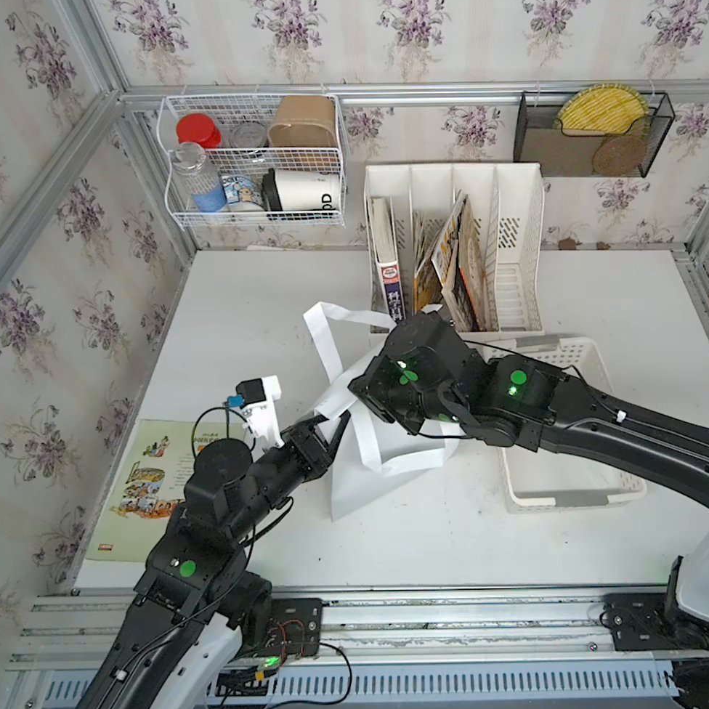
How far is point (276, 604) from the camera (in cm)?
76.0
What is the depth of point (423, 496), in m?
0.866
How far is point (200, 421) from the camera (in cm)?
63.1
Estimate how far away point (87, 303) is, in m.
0.907
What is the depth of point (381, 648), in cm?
73.5
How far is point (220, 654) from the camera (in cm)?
60.8
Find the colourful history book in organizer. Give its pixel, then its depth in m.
(469, 292), 0.946 m
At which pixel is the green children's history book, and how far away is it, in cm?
(136, 506), 85.4 cm
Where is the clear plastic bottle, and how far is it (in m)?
(199, 183), 0.928 m
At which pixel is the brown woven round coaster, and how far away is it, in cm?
(613, 155), 98.7 cm
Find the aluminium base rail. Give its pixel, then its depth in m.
(559, 646), 0.738 m
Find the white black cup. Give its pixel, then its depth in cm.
(282, 190), 93.8 cm
